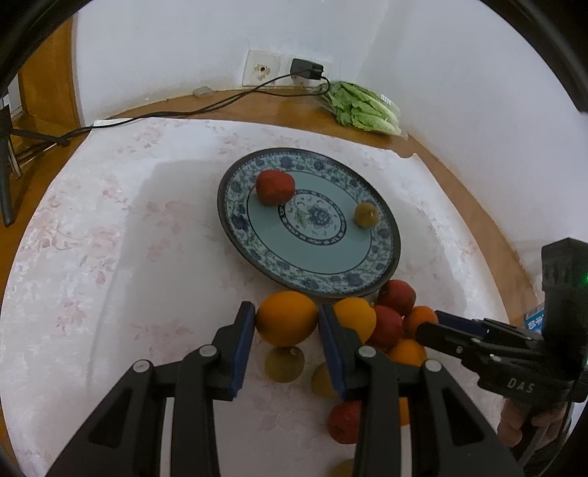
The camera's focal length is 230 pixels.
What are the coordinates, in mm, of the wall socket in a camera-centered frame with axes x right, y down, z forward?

(-46, -395, 368)

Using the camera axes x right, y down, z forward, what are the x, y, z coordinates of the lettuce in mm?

(161, -289, 379)

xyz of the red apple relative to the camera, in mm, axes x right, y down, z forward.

(-8, -53, 180)

